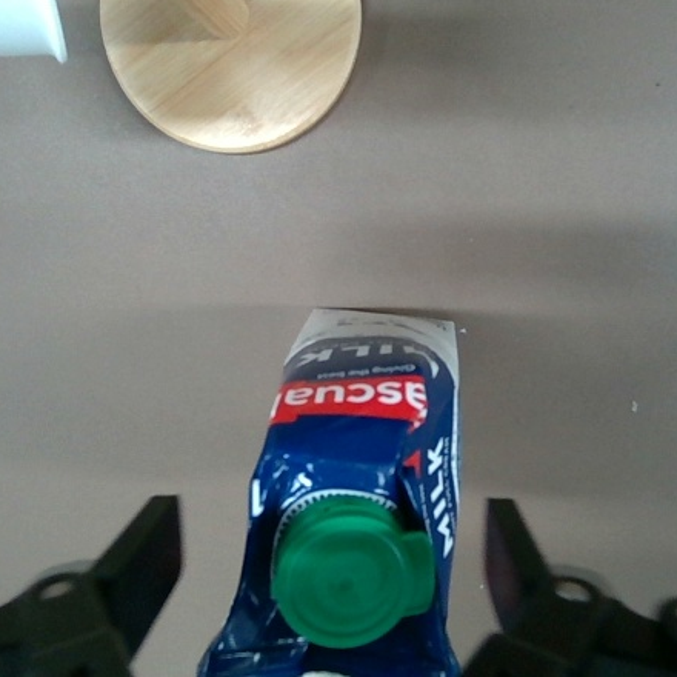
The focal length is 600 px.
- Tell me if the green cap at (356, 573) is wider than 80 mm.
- no
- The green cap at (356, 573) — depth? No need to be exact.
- 13 cm
